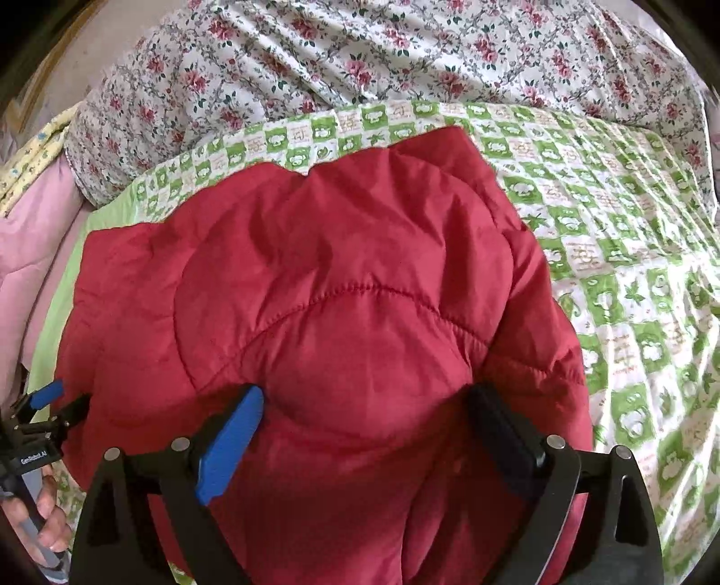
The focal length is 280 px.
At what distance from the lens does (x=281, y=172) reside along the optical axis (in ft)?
0.633

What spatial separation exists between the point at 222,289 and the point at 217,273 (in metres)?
0.012

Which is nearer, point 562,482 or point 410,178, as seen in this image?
point 562,482

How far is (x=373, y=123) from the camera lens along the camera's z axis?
0.353 metres

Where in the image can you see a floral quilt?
[405,54]

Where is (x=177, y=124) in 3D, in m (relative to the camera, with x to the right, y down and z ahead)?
(-0.356, -0.350, 0.349)

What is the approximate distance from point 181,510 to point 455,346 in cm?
10.1

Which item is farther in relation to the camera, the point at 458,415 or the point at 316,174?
the point at 316,174

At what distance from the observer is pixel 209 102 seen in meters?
0.320

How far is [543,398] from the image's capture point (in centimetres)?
8.3

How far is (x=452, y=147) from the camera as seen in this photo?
15.0cm

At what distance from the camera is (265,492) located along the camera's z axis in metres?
0.088

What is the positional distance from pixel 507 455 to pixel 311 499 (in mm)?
71

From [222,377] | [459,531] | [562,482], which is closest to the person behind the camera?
[562,482]

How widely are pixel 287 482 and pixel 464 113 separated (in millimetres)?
457

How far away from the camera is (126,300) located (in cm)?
14.2

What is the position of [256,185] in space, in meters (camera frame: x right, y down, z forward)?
(-0.079, -0.089, 0.175)

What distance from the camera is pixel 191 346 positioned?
0.109 metres
